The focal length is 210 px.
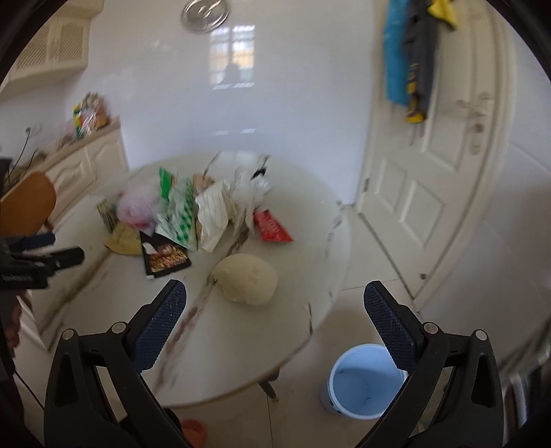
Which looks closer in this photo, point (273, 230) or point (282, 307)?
point (282, 307)

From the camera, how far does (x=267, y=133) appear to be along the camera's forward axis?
121.0cm

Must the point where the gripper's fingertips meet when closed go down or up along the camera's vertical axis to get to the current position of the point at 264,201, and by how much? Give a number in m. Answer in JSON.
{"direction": "up", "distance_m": 0.069}

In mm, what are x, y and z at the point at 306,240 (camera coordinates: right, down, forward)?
(38, 20, 246)

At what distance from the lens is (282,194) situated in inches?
13.24

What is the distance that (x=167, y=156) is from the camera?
119.9cm

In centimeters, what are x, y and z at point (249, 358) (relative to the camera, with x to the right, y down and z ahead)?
(-1.8, 9.9, 13.2)

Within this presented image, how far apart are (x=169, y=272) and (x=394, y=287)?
1100 millimetres

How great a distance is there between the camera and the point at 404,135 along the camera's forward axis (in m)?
0.881

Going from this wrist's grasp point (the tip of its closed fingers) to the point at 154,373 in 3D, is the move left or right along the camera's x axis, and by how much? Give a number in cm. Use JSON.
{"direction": "left", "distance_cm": 9.2}

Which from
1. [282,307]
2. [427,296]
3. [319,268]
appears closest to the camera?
[282,307]

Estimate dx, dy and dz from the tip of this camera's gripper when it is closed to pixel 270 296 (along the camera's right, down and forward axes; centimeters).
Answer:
(-0.4, 2.8, 5.1)

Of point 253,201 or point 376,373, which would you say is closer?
point 253,201

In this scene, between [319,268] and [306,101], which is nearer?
[319,268]

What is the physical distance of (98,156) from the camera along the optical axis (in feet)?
2.801

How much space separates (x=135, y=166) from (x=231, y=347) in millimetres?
1476

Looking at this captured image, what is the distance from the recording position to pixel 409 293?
3.004ft

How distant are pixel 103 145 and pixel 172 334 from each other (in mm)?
1292

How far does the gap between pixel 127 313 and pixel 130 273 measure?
2.09 inches

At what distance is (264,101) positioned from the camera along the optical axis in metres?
1.090

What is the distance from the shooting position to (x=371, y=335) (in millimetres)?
762

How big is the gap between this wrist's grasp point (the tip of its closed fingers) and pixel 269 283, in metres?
0.061

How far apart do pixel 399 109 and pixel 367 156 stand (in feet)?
1.497

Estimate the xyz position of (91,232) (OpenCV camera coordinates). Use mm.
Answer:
(-299, 16, 251)

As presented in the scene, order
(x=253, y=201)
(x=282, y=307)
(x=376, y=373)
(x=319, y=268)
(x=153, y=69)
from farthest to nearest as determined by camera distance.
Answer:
(x=153, y=69) > (x=376, y=373) > (x=253, y=201) > (x=319, y=268) > (x=282, y=307)

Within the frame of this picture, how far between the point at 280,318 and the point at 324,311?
38 mm

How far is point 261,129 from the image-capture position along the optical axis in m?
1.186
